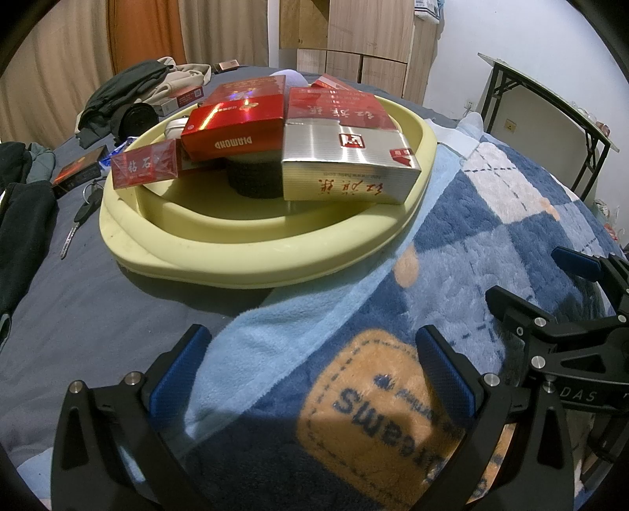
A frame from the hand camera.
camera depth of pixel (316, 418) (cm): 8.3
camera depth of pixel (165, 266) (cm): 9.5
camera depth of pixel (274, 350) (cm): 9.8
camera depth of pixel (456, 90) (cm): 135.6
